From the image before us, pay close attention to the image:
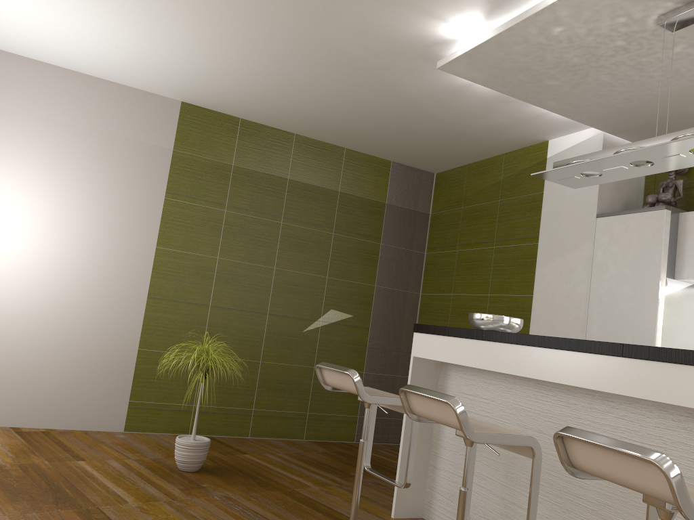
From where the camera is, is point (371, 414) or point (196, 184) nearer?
point (371, 414)

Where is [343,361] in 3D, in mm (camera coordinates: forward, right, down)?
(5649, -29, 959)

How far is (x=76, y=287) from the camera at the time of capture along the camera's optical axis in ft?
15.3

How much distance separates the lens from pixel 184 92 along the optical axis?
4.86m

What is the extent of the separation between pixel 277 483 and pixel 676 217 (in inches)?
121

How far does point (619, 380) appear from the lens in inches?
90.8

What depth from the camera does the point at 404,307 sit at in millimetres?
5974

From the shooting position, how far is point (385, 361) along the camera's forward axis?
5.85m

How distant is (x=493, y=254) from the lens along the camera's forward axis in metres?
5.17

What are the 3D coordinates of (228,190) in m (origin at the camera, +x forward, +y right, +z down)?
(5.22, -1.03, -0.60)

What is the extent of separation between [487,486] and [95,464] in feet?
7.82

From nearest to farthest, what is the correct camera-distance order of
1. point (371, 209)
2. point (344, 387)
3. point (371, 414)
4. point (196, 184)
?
point (344, 387), point (371, 414), point (196, 184), point (371, 209)

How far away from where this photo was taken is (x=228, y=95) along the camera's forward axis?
479cm

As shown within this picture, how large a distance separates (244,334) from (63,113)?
7.51 ft

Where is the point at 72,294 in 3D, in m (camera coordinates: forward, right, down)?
(4.64, -2.12, 0.26)

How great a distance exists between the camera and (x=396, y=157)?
230 inches

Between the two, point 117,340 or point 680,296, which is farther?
point 117,340

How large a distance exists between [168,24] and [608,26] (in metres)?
2.53

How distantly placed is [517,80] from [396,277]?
2.68 meters

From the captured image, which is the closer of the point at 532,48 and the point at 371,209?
the point at 532,48

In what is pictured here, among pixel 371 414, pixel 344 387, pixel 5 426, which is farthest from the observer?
pixel 5 426

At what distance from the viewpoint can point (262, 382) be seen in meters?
5.29

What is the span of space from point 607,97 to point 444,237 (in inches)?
94.4
